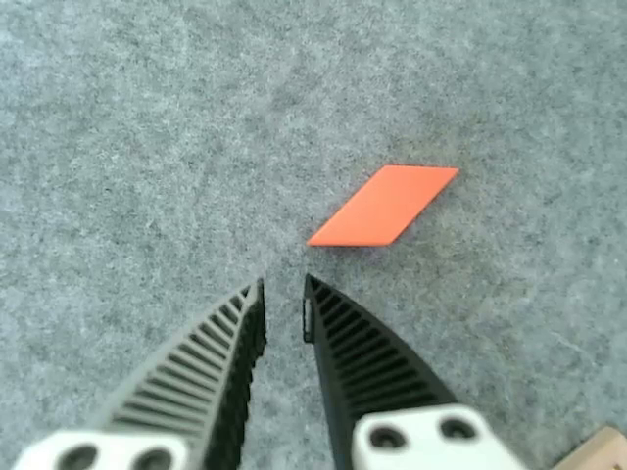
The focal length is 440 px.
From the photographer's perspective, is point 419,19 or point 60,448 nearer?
point 60,448

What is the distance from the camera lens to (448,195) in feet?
0.666

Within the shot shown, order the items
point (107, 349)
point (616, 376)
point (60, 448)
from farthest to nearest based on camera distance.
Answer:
point (616, 376) > point (107, 349) > point (60, 448)

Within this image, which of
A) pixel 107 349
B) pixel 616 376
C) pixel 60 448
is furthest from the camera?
pixel 616 376

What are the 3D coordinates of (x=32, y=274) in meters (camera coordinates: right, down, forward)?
(-0.110, 0.015, 0.174)

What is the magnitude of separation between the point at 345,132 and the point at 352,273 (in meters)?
0.064

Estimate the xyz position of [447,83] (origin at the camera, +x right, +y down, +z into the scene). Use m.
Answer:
(0.064, -0.072, 0.209)

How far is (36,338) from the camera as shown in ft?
0.564

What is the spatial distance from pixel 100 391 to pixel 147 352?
22 mm

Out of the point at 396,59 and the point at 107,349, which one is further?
the point at 396,59

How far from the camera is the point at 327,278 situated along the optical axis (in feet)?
0.626

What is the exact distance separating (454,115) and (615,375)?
14.2 cm

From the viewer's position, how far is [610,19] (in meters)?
0.228

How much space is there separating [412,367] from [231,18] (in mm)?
174

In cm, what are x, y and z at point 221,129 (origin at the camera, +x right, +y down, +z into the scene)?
(-3.9, -4.6, 19.2)

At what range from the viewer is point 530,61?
0.714 ft

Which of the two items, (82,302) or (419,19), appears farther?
(419,19)

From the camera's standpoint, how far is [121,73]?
0.189m

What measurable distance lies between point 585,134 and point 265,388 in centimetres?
19.3

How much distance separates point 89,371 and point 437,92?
19.2cm

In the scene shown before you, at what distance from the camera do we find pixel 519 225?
0.207 metres

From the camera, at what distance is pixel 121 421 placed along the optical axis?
0.077m

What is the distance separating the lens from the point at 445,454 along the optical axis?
0.068 meters
